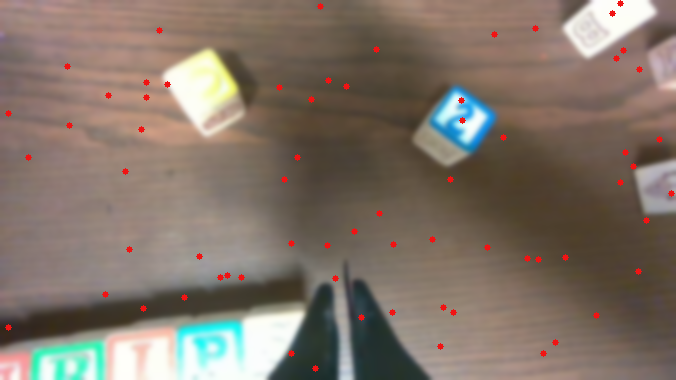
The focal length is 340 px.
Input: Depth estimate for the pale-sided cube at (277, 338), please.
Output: around 16.0cm
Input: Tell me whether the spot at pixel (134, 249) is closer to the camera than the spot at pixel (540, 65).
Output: yes
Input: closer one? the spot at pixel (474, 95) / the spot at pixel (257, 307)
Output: the spot at pixel (257, 307)
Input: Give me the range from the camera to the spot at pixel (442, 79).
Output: around 22.6cm
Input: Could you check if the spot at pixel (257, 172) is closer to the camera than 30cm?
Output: yes
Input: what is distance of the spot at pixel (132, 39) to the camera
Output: around 21.0cm
